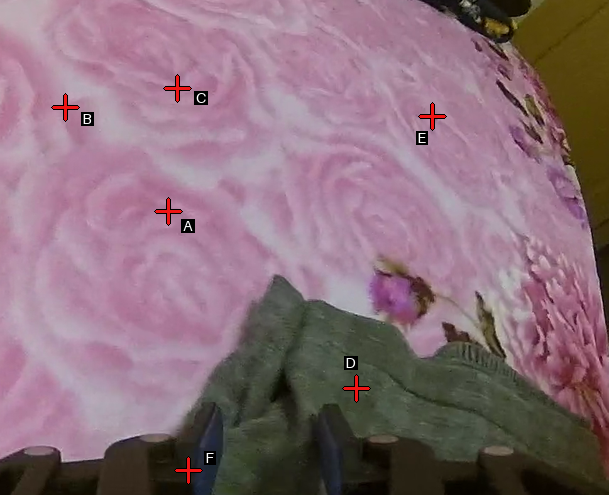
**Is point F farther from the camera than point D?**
Nope.

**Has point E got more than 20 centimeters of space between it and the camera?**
Yep.

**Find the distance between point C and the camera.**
26.5 centimeters.

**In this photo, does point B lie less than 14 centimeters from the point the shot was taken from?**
Nope.

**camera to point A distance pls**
22.1 centimeters.

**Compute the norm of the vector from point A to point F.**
14.5 centimeters.

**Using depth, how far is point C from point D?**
17.8 centimeters.

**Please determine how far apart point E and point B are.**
31.8 centimeters.

